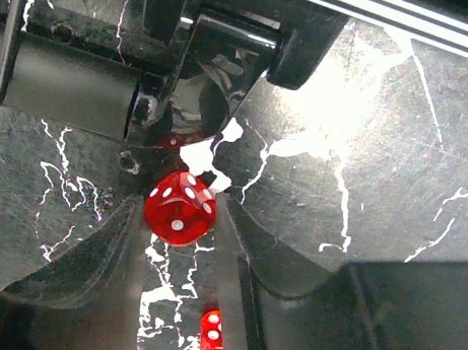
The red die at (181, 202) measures 0.023 metres across.
